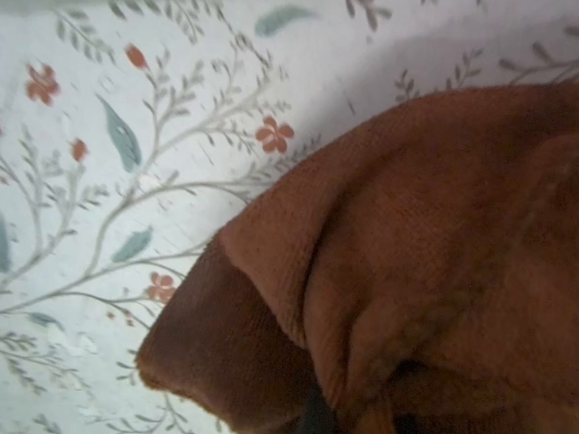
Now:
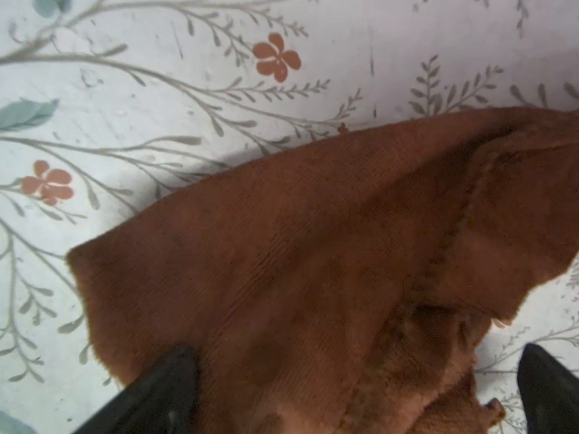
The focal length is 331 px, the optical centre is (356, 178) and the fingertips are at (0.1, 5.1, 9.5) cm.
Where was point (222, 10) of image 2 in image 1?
[226, 117]
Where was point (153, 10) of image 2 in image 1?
[185, 139]
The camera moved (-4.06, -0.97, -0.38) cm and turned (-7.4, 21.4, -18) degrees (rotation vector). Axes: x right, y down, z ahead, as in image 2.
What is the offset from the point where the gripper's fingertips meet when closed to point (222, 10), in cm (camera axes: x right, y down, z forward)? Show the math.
Match in image 1: (226, 117)
Lens distortion: small
With the camera's turn undone = (226, 117) rotated by (7.4, -21.4, 18) degrees = (85, -23)
Disparity in x = 85 - 222 = -137 px
Pixels from centre = 85 - 356 = -271 px
Depth = (focal length * move right - pixels from centre * move ahead) / disparity = (331 * (-4.06) - (-271) * (-0.38)) / (-137) = (-1343.86 - 102.98) / (-137) = -1446.84 / (-137) = 10.6 cm
Right of the camera: about -4.3 cm
Down from the camera: about -5.0 cm
From the fingertips = (right, down, depth) - fingertips = (-4.3, -5.0, 10.6) - (0.1, 5.1, 9.5) = (-4.4, -10.1, 1.1) cm
Between the fingers? no
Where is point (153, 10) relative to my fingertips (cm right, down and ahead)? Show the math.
Match in image 1: (185, 139)
Lens distortion: small
With the camera's turn undone = (185, 139) rotated by (7.4, -21.4, 18) degrees = (9, -22)
Disparity in x = 9 - 153 = -144 px
Pixels from centre = 9 - 356 = -347 px
Depth = (focal length * move right - pixels from centre * move ahead) / disparity = (331 * (-4.06) - (-347) * (-0.38)) / (-144) = (-1343.86 - 131.86) / (-144) = -1475.72 / (-144) = 10.2 cm
Right of the camera: about -6.3 cm
Down from the camera: about -4.8 cm
From the fingertips = (right, down, depth) - fingertips = (-6.3, -4.8, 10.2) - (0.1, 5.1, 9.5) = (-6.4, -9.9, 0.7) cm
Between the fingers? no
